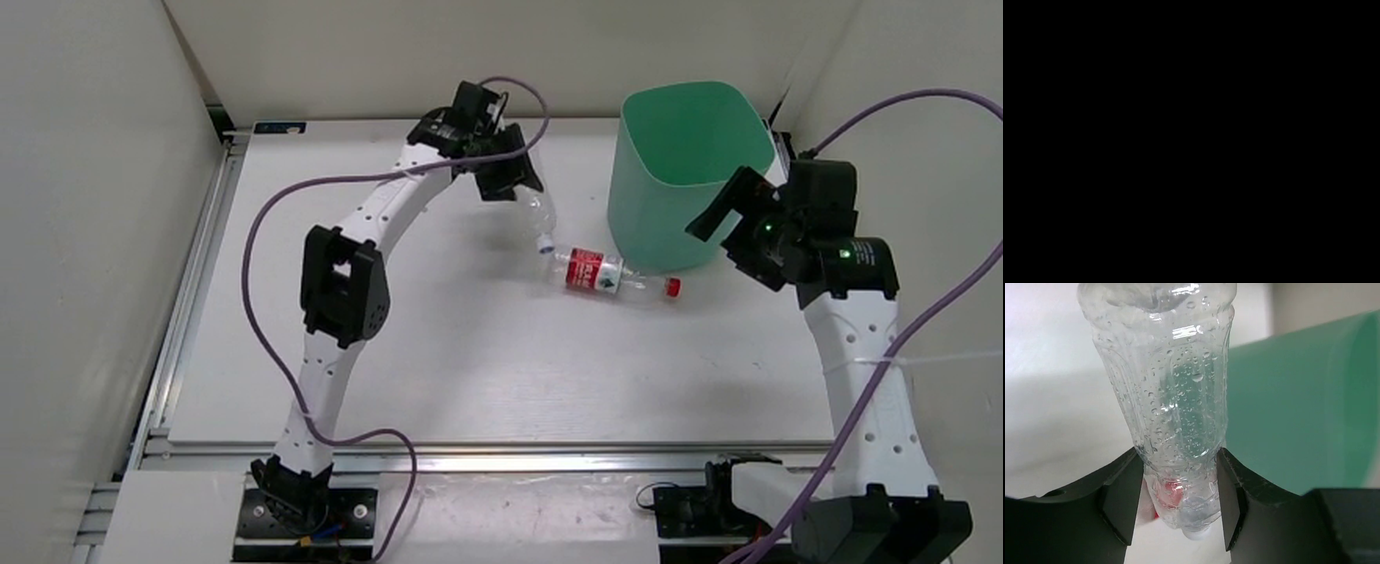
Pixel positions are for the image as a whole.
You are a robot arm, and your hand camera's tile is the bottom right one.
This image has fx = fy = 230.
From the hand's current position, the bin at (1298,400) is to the right.
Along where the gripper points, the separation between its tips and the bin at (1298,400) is 6.8cm.
